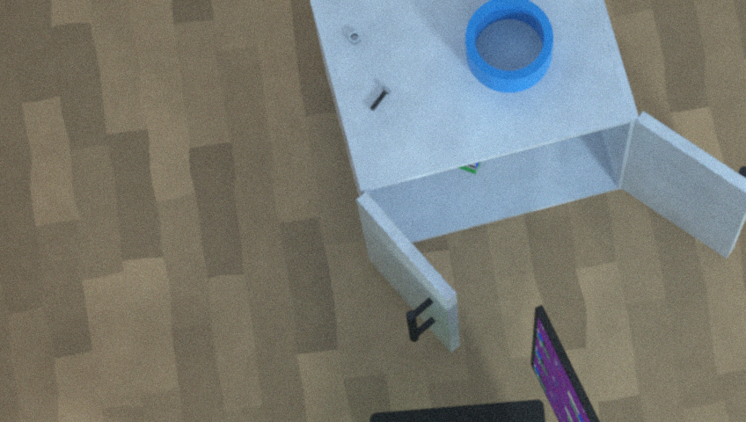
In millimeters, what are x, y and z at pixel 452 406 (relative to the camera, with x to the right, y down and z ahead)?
(95, 234, 2852)

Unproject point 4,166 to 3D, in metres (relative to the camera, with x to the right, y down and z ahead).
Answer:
(-0.456, -0.055, 2.955)

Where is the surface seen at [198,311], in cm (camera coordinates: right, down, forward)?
(-21.2, 12.2, 289.7)

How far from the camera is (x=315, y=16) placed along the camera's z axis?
8.770ft

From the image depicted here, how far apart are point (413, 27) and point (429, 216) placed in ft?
1.049

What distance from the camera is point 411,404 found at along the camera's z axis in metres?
2.855

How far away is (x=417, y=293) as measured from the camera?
8.993 feet

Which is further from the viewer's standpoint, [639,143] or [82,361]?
[82,361]

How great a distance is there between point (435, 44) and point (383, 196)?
1.015ft

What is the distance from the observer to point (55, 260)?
2922mm

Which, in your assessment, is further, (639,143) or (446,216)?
(446,216)

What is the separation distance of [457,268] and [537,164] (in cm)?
16.2

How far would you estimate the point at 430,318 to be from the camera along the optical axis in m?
2.780

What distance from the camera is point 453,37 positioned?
265.9 cm

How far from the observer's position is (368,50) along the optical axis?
8.728ft

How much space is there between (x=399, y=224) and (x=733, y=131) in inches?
16.71

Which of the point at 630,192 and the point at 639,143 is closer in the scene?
the point at 639,143

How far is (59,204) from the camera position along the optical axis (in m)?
2.939

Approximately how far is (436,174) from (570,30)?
13.22 inches

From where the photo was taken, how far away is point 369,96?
264.7 cm

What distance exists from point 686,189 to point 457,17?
1.096 ft
